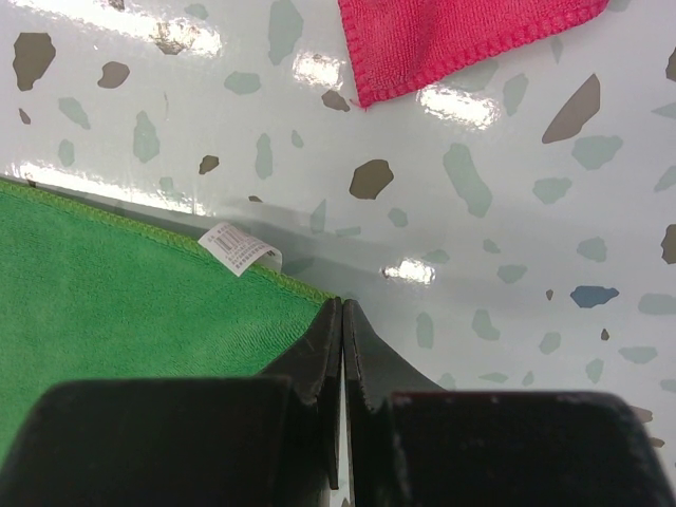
Input: Which one's nearer, pixel 512,42 or pixel 639,164?
Output: pixel 512,42
Input: For the log: distance between pixel 379,345 and the tag @ 241,249? Roughly is fine.
Output: 3 inches
Input: Please compute the straight-line distance between pixel 86,336 and pixel 155,60. Roughly is fine.
Output: 5 inches
